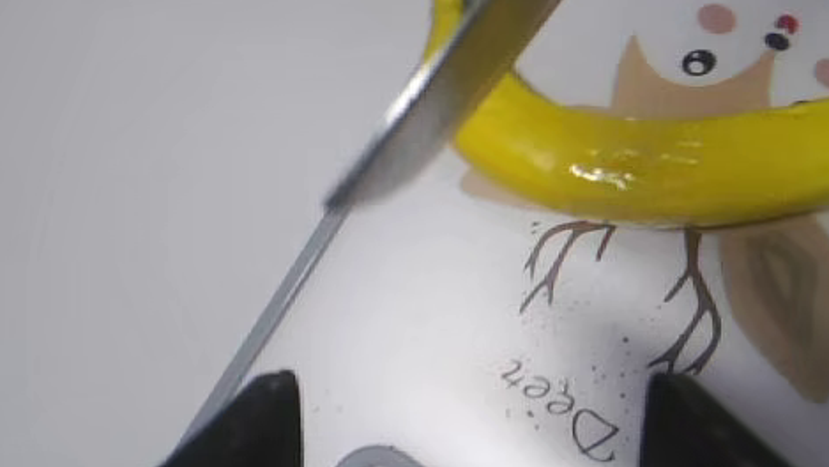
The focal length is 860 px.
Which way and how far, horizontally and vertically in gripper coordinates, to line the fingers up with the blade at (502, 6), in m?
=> right by 0.014 metres; up by 0.029 metres
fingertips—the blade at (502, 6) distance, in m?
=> 0.229 metres
